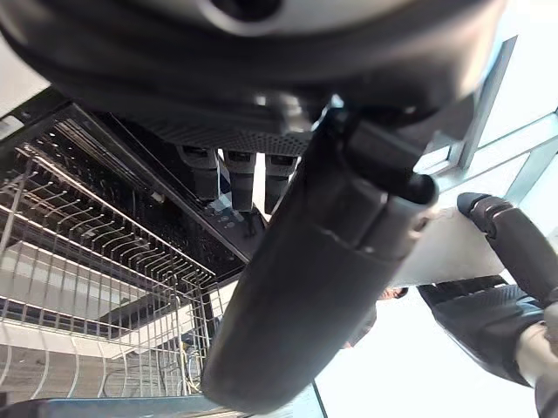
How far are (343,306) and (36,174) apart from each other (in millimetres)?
503

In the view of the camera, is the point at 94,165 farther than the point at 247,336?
Yes

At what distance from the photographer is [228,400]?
0.281 ft

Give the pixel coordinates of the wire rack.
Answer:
(104, 252)

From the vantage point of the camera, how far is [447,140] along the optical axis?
0.061 m

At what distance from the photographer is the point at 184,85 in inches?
2.12

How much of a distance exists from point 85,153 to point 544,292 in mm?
559

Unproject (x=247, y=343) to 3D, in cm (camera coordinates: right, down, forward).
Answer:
(-1.3, 3.6, 7.7)

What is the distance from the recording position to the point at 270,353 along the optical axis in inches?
2.95

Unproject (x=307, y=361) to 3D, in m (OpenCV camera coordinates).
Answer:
(0.005, 0.040, 0.075)

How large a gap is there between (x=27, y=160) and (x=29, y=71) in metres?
0.140

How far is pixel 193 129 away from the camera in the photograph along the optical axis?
7.0cm

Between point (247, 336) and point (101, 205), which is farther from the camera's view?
point (101, 205)

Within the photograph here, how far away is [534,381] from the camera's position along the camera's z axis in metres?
0.182

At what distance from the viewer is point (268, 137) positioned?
0.252 feet

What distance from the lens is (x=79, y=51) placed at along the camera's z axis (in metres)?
0.048

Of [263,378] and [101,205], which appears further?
[101,205]

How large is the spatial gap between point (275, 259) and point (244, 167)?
0.286ft
